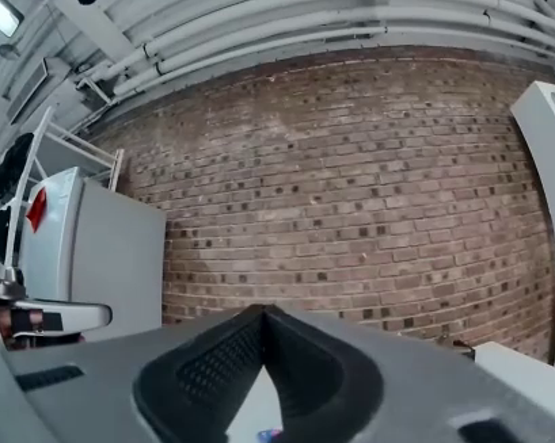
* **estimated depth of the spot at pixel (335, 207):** 917 mm
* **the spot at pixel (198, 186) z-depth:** 1094 mm
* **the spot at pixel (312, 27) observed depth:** 945 mm
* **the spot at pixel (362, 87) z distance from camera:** 1003 mm
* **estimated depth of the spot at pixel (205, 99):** 1234 mm
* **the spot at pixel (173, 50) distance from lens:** 1026 mm
